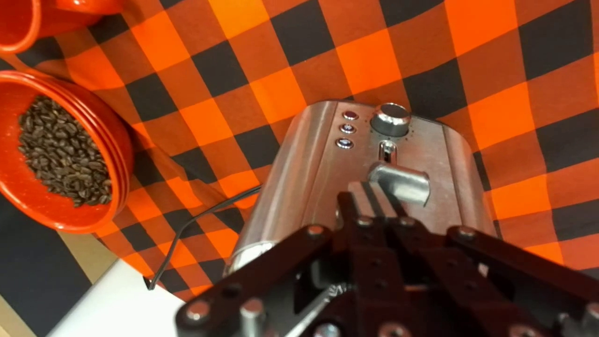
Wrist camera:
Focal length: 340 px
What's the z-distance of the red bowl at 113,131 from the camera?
Roughly 0.308 meters.
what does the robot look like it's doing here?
Operating a silver appliance's controls
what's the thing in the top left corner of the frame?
A red-orange cup
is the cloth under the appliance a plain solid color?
No, it has an orange and black checkered pattern.
